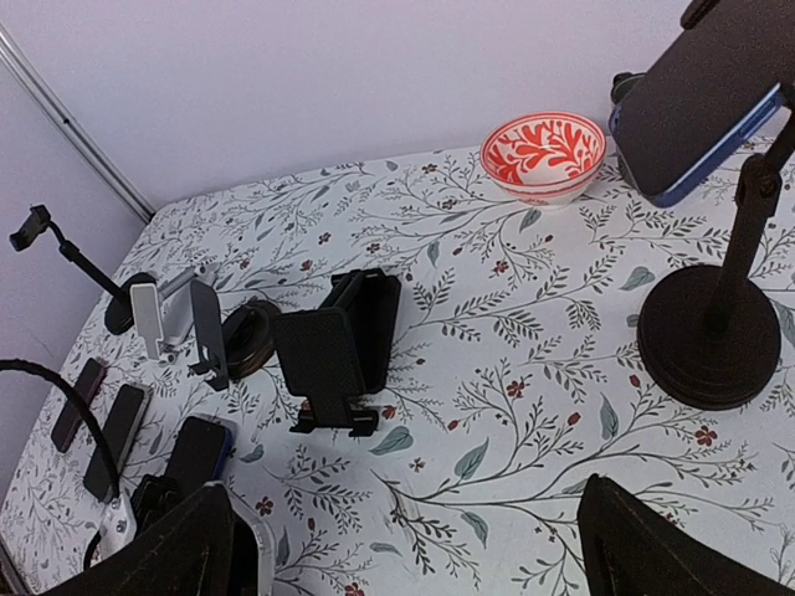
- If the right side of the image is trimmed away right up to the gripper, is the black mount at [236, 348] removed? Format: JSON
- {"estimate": "no"}
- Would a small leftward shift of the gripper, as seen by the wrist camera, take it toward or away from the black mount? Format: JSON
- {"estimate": "toward"}
